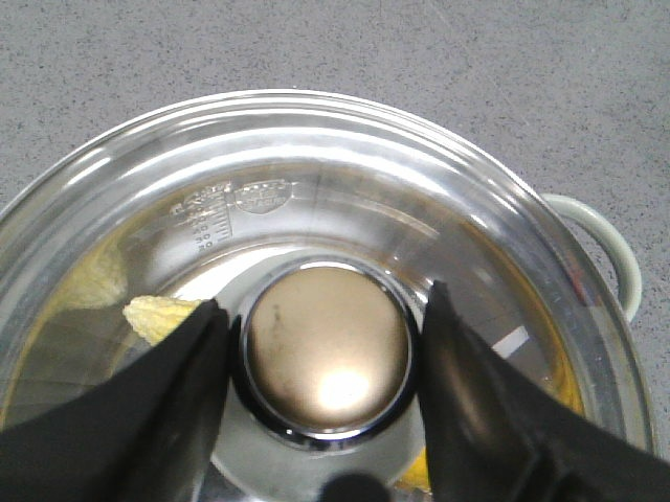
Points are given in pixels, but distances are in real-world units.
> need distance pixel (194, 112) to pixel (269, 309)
Straight line: 125 millimetres.
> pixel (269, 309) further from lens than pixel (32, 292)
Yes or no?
No
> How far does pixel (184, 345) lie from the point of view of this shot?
93 millimetres, roughly.
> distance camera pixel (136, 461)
Its depth is about 69 millimetres.
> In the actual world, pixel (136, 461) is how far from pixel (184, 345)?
About 26 millimetres apart.
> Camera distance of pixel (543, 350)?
Pixel (543, 350) sits about 205 millimetres away.
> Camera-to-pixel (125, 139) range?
It's roughly 203 millimetres from the lens.
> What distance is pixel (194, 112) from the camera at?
About 212 millimetres from the camera.
